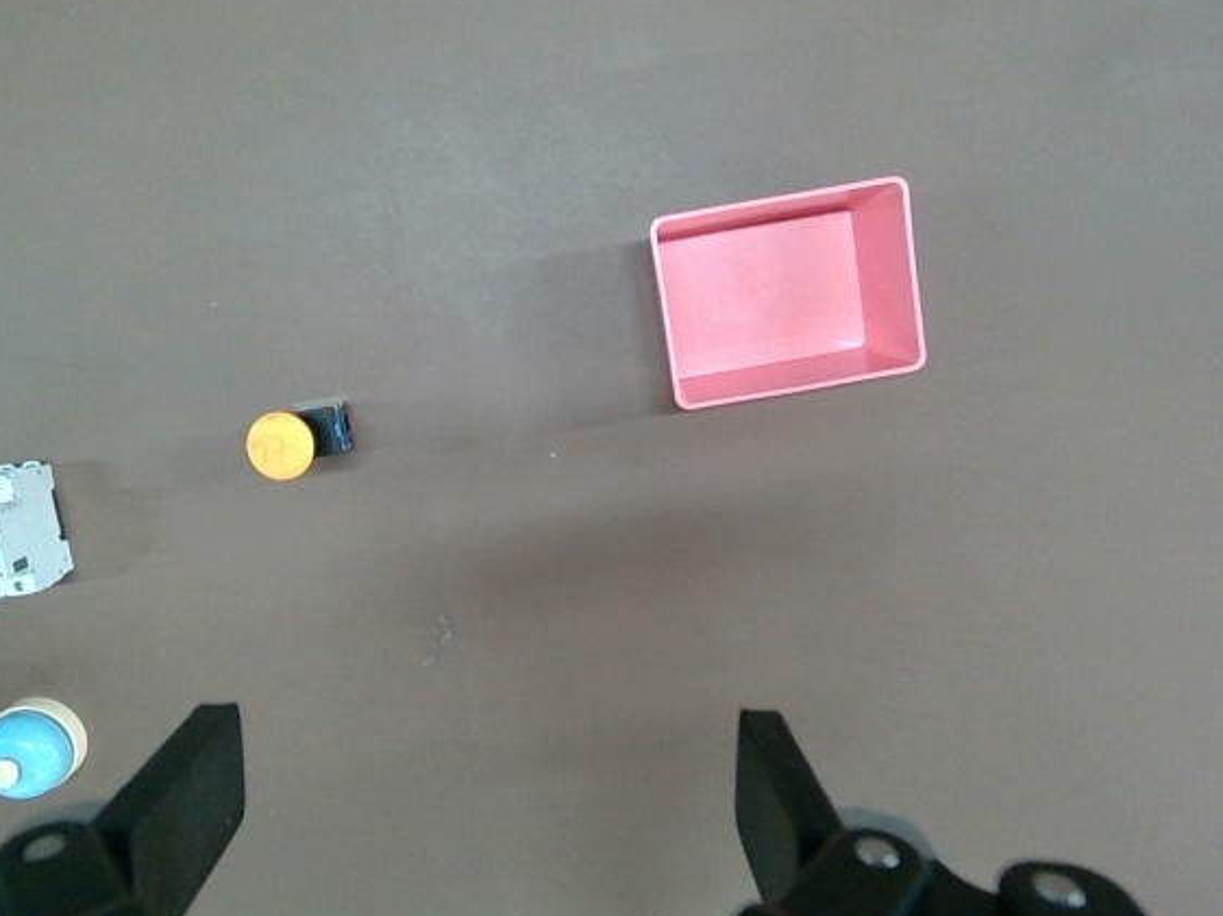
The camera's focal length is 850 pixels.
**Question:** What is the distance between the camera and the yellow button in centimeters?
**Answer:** 46.7

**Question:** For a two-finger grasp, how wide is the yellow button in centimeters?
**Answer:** 3.8

